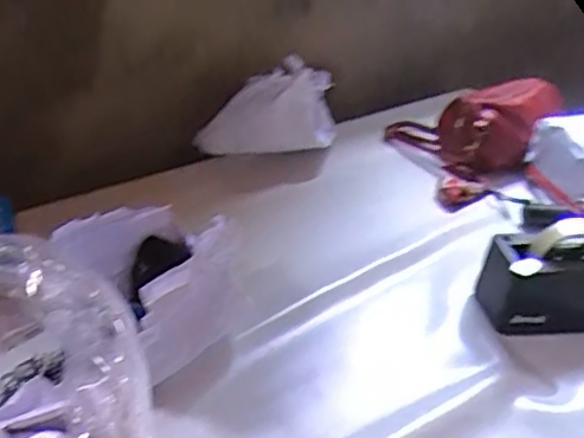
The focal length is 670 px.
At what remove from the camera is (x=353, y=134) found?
1064 millimetres

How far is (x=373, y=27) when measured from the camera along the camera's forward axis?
1.121 meters

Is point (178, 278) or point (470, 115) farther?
point (470, 115)

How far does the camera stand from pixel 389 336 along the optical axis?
756mm

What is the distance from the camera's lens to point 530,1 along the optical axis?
1365 millimetres

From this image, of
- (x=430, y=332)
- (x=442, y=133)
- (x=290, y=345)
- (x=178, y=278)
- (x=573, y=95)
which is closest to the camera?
(x=178, y=278)

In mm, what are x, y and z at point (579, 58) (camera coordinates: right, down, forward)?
(662, -369, 1546)

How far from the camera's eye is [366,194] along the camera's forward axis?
942mm

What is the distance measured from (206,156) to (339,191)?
0.198 meters

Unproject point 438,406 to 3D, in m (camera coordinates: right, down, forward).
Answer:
(0.142, 0.182, 0.650)

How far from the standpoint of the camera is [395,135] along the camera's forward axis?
3.561 ft

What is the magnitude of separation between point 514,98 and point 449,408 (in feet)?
1.881

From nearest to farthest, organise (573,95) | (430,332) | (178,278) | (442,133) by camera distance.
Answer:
(178,278) → (430,332) → (442,133) → (573,95)

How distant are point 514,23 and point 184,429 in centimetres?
112.3

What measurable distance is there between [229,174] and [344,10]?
1.122 ft

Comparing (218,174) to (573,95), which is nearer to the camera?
(218,174)

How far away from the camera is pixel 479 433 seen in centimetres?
63.3

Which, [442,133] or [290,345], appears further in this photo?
[442,133]

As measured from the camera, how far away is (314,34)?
106.1cm

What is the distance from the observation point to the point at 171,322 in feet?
1.901

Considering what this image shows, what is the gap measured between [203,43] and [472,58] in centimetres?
62.9

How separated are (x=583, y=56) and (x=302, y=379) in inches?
48.19

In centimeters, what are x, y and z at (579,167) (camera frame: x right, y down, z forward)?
(39.7, -7.1, 92.7)
